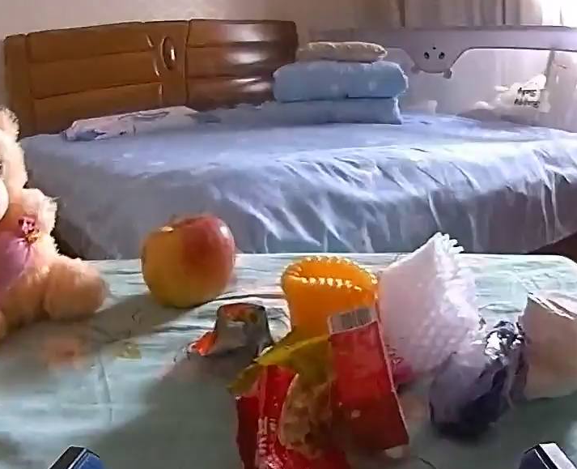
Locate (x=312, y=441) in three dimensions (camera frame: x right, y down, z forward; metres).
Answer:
(0.013, 0.110, 0.251)

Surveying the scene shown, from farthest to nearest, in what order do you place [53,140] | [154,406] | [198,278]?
[53,140], [198,278], [154,406]

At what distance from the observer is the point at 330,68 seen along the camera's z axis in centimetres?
190.0

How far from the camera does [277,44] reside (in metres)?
3.010

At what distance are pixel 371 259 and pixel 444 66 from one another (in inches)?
81.13

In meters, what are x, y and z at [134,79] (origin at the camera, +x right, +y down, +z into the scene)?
(-0.807, -0.833, 2.480)

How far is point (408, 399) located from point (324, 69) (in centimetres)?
176.4

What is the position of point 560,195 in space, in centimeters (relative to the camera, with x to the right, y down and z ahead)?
(70.0, -12.1, 116.3)

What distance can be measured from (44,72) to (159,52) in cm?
64.3

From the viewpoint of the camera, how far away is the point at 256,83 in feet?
9.673

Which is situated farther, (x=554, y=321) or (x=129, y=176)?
(x=129, y=176)

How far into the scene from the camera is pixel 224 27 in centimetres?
277.1

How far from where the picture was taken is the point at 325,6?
3.221m

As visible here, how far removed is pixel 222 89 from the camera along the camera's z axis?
2.805 meters

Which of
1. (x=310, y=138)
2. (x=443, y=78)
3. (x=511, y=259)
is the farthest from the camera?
(x=443, y=78)

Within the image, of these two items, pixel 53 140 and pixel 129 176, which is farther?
pixel 53 140

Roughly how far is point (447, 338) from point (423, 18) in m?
3.308

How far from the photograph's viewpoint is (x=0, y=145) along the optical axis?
40.0cm

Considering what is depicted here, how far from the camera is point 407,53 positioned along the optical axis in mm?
2462

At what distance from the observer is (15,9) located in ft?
6.816

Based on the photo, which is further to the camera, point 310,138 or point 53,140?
point 53,140

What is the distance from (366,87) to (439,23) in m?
1.551

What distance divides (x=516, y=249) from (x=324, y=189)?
552 millimetres
